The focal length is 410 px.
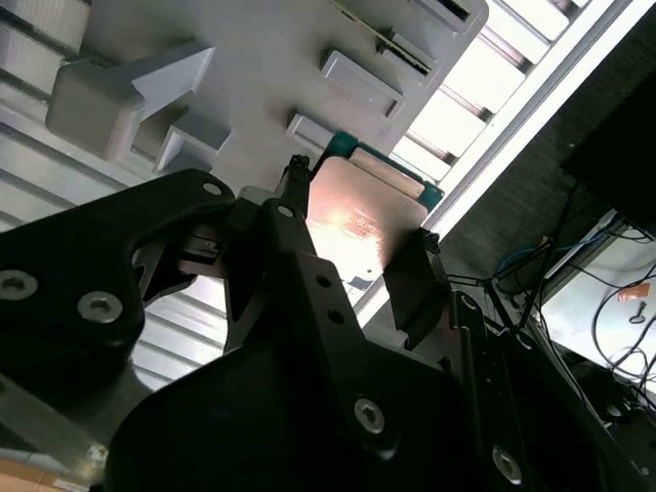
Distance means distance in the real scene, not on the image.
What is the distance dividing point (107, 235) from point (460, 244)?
4.489 ft

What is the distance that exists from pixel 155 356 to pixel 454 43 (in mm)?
401

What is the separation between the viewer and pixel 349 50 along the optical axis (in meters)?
0.267

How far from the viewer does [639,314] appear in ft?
4.329

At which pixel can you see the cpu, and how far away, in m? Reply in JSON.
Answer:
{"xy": [364, 220], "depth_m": 0.144}

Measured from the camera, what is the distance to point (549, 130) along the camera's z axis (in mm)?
1142

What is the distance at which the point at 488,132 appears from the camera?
302 millimetres

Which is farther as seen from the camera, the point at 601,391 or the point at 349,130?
the point at 601,391

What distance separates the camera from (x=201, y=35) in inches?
10.38

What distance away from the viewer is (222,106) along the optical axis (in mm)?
287

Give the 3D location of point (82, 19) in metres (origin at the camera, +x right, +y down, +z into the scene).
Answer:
(-0.161, -0.148, 0.265)

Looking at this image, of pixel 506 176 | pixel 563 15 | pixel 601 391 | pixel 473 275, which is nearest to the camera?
pixel 563 15

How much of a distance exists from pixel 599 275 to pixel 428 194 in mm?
1355

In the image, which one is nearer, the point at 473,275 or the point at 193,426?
the point at 193,426

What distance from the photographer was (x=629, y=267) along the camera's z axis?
3.979 feet

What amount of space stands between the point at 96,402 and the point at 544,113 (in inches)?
12.84

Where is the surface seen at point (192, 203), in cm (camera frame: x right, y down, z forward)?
(-3.2, -1.0, 9.7)

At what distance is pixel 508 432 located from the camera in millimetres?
73
